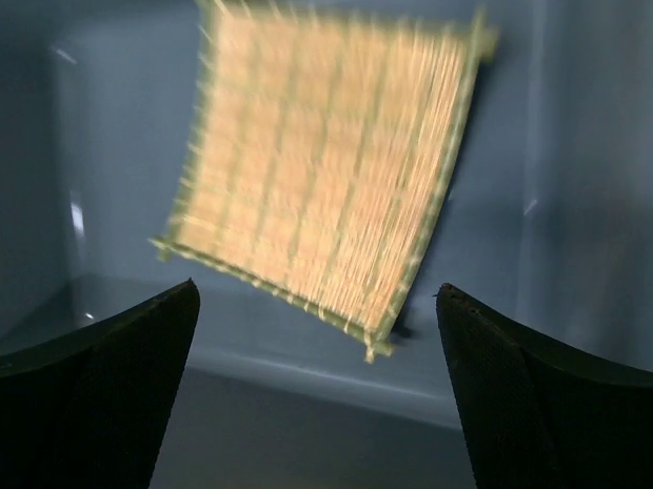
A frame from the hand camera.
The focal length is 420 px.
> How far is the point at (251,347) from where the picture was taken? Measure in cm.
Around 36.7 centimetres.
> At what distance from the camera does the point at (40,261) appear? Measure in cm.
Looks like 38.9 centimetres.
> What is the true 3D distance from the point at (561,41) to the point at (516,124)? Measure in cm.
About 5.3 centimetres.
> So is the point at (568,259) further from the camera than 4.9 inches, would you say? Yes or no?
yes
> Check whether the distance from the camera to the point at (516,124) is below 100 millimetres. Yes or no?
no
